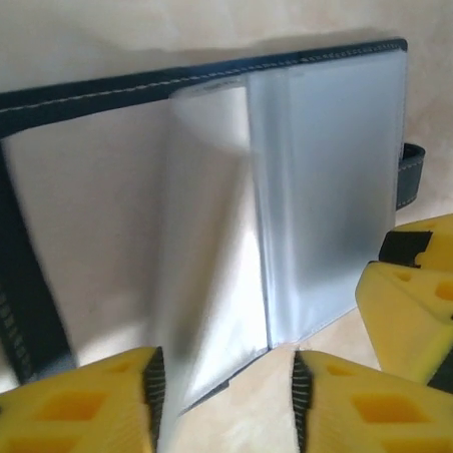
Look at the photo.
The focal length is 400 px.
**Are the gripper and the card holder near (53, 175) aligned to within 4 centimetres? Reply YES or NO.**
NO

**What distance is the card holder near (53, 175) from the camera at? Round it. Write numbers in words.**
Nine centimetres

